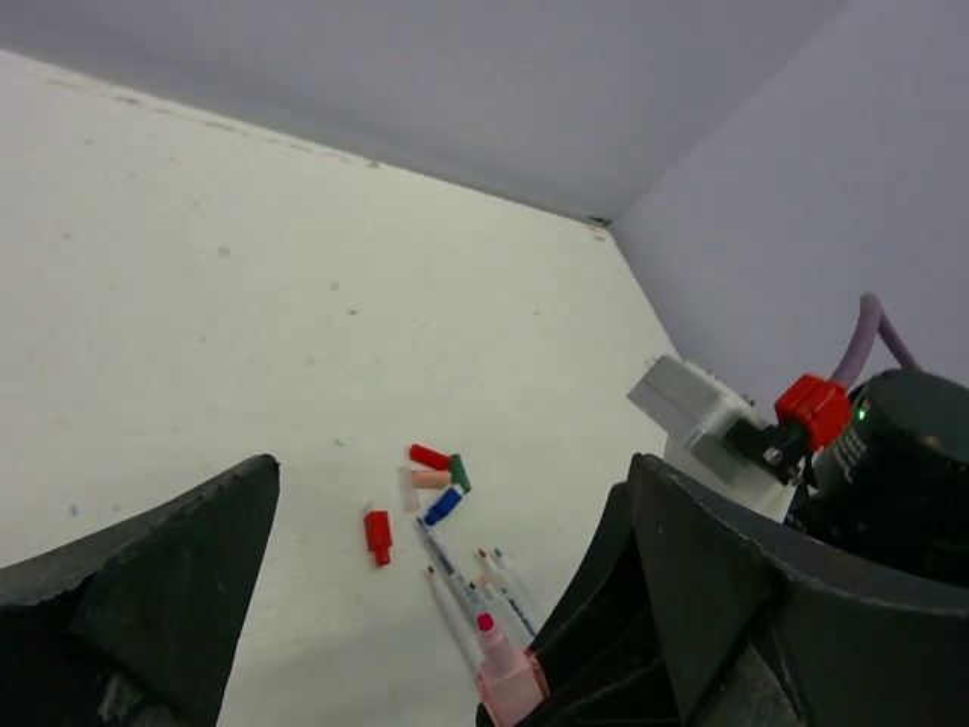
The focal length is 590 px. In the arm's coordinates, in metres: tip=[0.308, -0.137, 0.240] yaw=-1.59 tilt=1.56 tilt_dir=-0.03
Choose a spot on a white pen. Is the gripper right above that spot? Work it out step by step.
White pen: at (465, 639)
Where the gripper would land: (202, 668)
Error right in the picture ≈ 0.159 m
Error up in the picture ≈ 0.041 m
Picture right, in the arm's axes = (cos(yaw), sin(yaw)) = (cos(-1.59), sin(-1.59)) = (-0.019, -1.000)
Picture up, in the arm's axes = (-sin(yaw), cos(yaw)) = (1.000, -0.019)
Move = error right × picture right + error up × picture up = 0.159 × (-0.019, -1.000) + 0.041 × (1.000, -0.019) = (0.038, -0.160) m
New position = tip + move = (0.308, -0.137) + (0.038, -0.160) = (0.346, -0.297) m
Distance to move = √(0.038² + (-0.160)²) = 0.164 m
Lined up (within 0.02 m)? 0.164 ≥ 0.02, so no
